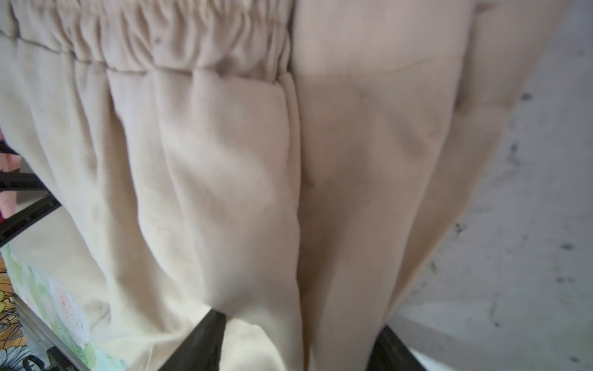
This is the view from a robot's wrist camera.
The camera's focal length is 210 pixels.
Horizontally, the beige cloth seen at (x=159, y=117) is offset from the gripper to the left.
